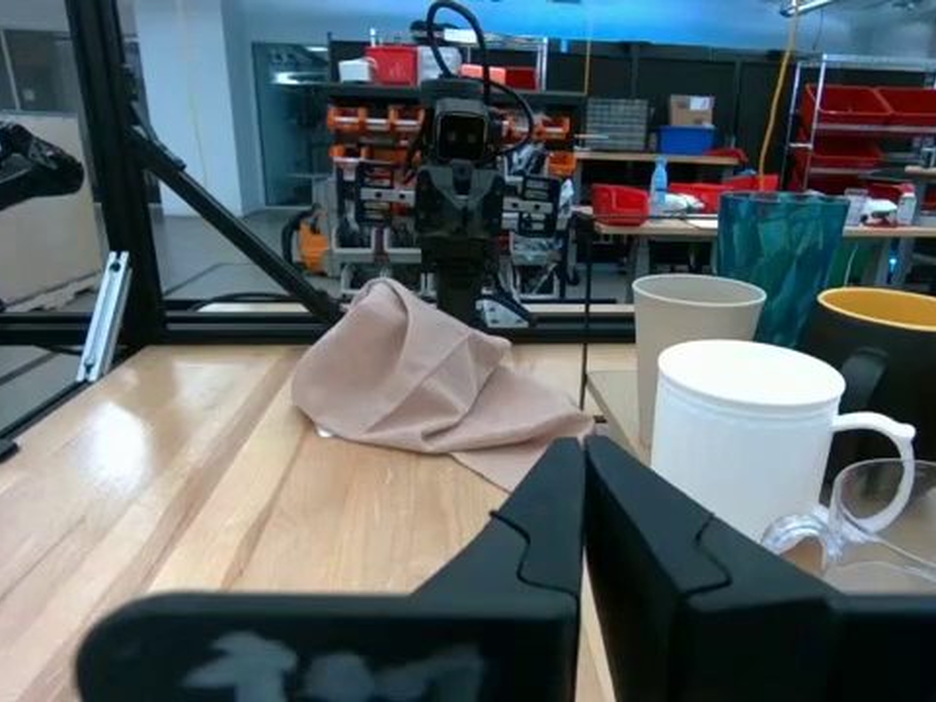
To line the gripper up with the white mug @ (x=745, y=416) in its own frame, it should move 8.5 centimetres to the right and 6.1 centimetres down.
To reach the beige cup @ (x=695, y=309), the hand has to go right.
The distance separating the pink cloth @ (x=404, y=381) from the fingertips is 41.2 centimetres.
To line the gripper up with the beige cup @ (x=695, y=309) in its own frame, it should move 8.9 centimetres to the right and 4.6 centimetres down.
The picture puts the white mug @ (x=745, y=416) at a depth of 26.3 centimetres.
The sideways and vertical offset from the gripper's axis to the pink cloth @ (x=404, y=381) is 10.2 centimetres to the left and 14.4 centimetres down.
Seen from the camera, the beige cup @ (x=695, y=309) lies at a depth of 35.6 centimetres.
